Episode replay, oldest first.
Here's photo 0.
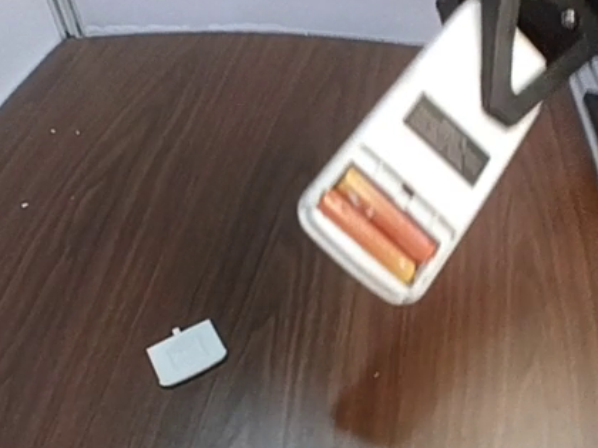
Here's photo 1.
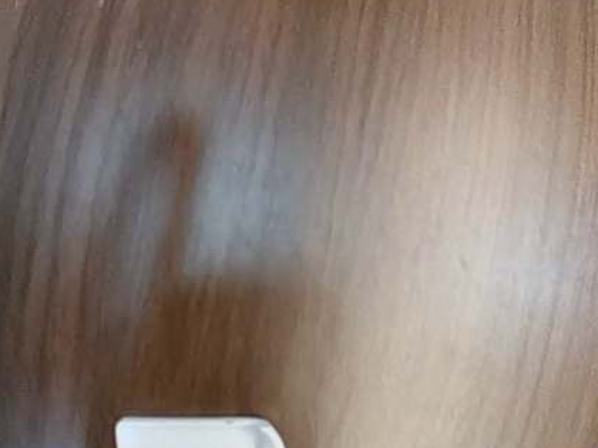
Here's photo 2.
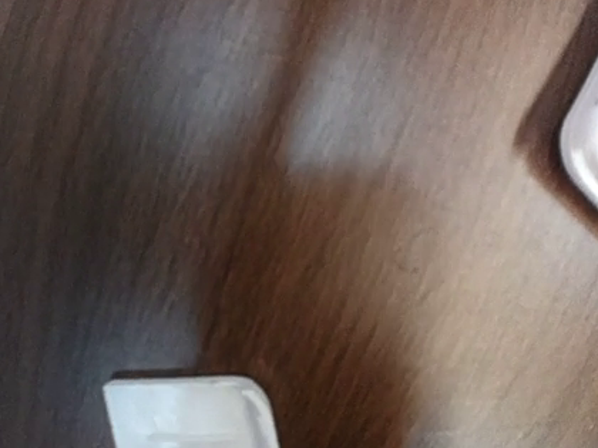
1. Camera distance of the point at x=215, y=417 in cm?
8.8 cm
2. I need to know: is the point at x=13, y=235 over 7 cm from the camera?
yes
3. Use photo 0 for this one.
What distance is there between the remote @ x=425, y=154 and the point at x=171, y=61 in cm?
46.9 cm
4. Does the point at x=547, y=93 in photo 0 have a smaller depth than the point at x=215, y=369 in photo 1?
no
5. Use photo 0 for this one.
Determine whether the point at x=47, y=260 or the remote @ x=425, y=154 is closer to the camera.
the remote @ x=425, y=154
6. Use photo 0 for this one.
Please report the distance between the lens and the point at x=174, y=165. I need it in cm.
43.1 cm
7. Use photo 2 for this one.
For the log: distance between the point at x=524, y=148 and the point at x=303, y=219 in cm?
4.4 cm
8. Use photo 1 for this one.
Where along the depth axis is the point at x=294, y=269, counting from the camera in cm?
9.8 cm
